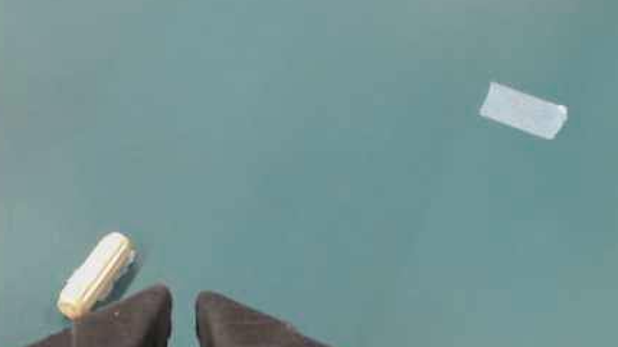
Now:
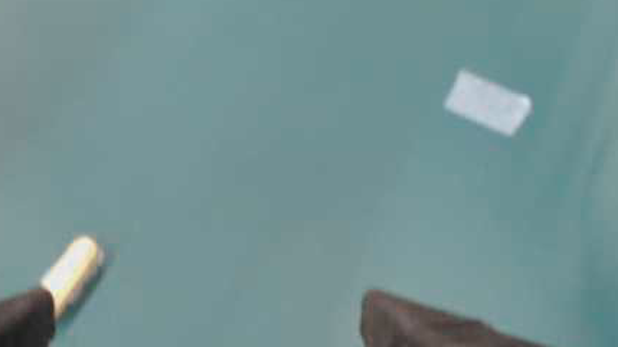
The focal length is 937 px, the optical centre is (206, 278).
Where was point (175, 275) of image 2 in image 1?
[212, 273]
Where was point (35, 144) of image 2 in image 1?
[58, 151]
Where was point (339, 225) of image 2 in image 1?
[382, 224]
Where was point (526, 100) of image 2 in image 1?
[563, 108]
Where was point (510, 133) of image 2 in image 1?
[548, 138]
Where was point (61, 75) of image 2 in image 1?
[83, 88]
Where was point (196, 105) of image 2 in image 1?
[223, 115]
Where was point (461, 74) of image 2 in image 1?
[493, 85]
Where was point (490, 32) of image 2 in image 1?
[515, 49]
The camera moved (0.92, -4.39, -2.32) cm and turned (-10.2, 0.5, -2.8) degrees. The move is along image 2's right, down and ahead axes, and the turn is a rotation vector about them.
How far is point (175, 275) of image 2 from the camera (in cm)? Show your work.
Match in image 1: (212, 273)
Lens distortion: small
With the camera's turn undone = (212, 273) rotated by (10.2, -0.5, 2.8) degrees = (208, 104)
Disparity in y = 104 − 275 = -171 px
Pixels from centre = 104 − 278 = -174 px
Depth = (focal length × move down − pixels from centre × move ahead) / disparity = (937 × (-4.39) − (-174) × (-2.32)) / (-171) = (-4113.43 − 403.68) / (-171) = -4517.11 / (-171) = 26.4 cm
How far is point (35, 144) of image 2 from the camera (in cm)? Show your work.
Match in image 1: (58, 151)
Lens distortion: small
With the camera's turn undone = (58, 151) rotated by (10.2, -0.5, 2.8) degrees = (54, -33)
Disparity in y = -33 − 144 = -177 px
Pixels from centre = -33 − 278 = -311 px
Depth = (focal length × move down − pixels from centre × move ahead) / disparity = (937 × (-4.39) − (-311) × (-2.32)) / (-177) = (-4113.43 − 721.52) / (-177) = -4834.95 / (-177) = 27.3 cm
